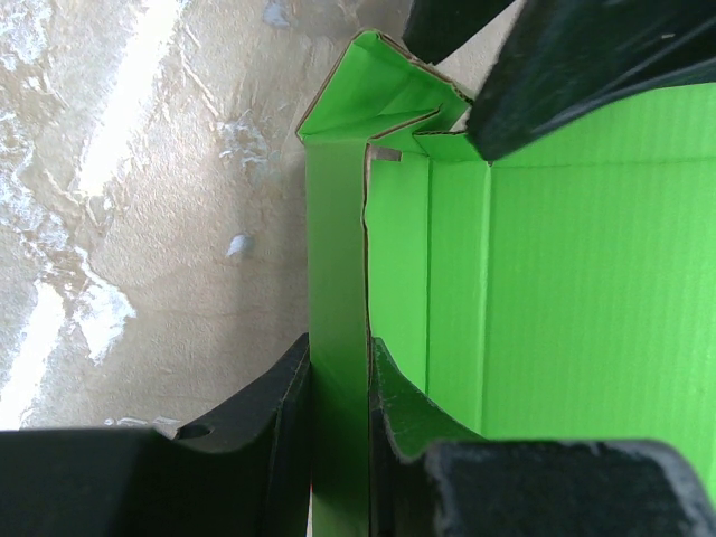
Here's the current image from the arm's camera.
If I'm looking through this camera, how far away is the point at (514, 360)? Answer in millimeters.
approximately 165mm
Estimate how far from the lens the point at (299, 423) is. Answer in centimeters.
approximately 8.8cm
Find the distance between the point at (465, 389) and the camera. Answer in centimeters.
approximately 17.4cm
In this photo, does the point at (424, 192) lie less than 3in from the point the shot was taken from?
no
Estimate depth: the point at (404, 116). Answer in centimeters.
approximately 11.5cm
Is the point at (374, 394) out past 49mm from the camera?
yes
